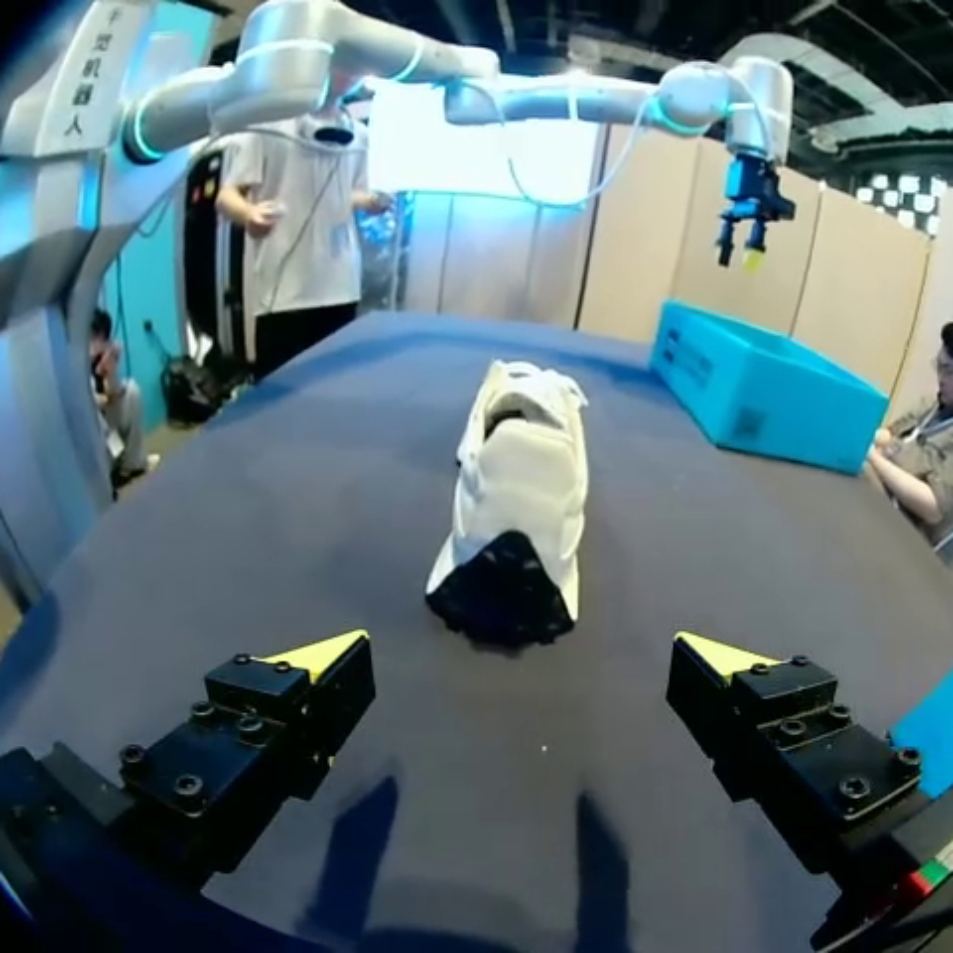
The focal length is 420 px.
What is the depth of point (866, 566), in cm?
32.6
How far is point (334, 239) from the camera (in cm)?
98.6
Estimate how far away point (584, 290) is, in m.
1.861
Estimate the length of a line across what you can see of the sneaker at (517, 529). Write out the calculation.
Actual span ≈ 17.6 cm
Edge pixels: (491, 644), (555, 371)
Apparent span = √((555 − 491)² + (644 − 371)²) = 280 px
